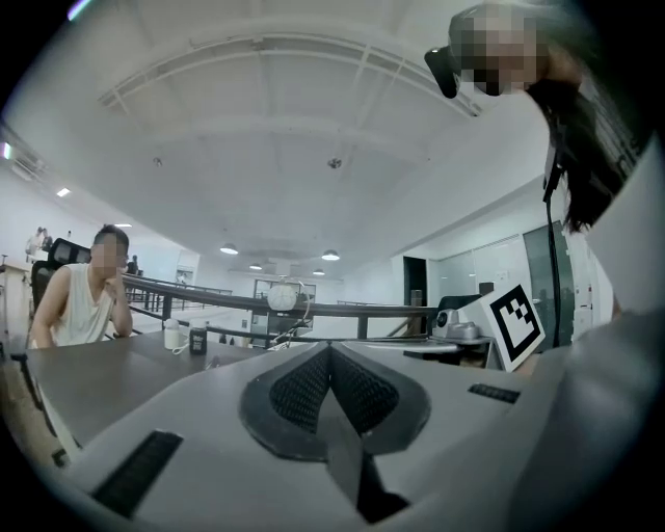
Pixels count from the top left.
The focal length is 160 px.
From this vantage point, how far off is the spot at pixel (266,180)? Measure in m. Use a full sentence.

From where the picture was taken, the spot at pixel (266,180) is about 3.10 metres away.

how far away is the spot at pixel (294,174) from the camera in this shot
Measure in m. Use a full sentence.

The depth of the spot at pixel (294,174) is 3.00 metres.

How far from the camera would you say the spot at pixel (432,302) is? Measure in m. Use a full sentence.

From where the picture was taken, the spot at pixel (432,302) is about 4.16 metres away.

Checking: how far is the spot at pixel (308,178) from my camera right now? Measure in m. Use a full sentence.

The distance between the lens and the spot at pixel (308,178) is 3.10 metres.

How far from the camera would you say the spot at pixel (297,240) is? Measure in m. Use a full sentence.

The distance from the camera to the spot at pixel (297,240) is 5.35 metres.

